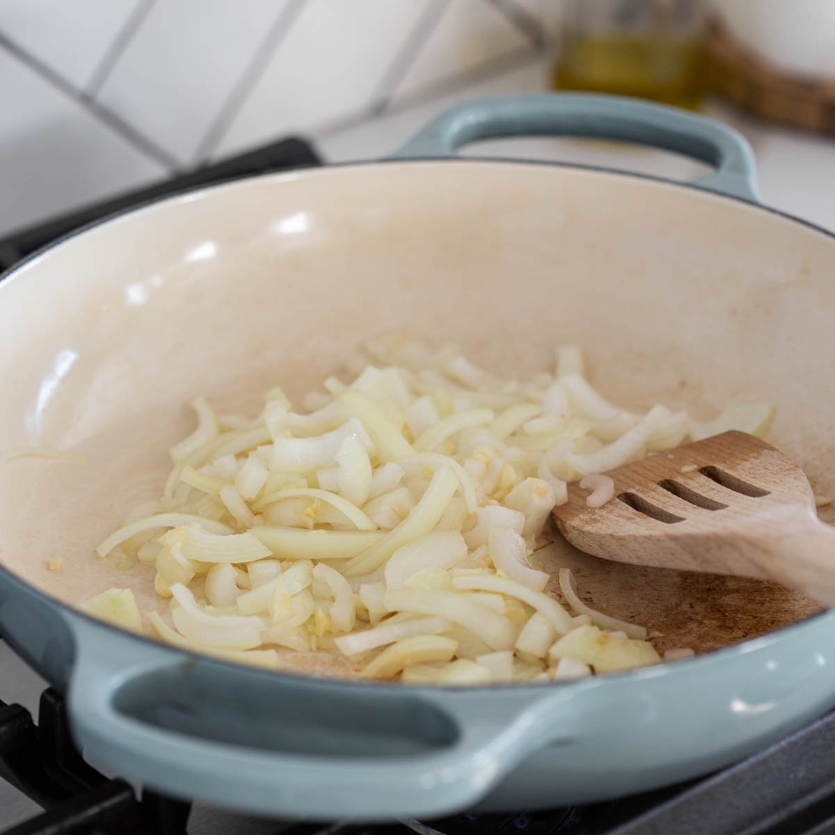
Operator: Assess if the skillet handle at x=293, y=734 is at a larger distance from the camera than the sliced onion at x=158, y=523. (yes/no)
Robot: no
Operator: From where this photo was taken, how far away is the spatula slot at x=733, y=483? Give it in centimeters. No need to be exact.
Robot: Around 53 centimeters.
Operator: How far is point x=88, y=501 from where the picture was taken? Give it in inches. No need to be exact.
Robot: Around 22 inches.
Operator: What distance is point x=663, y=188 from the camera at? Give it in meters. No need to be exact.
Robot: I'd estimate 0.62 meters.
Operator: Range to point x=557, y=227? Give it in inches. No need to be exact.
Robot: It's about 25 inches away.
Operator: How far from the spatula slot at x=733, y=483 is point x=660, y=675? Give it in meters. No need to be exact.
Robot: Around 0.14 meters, point to point.
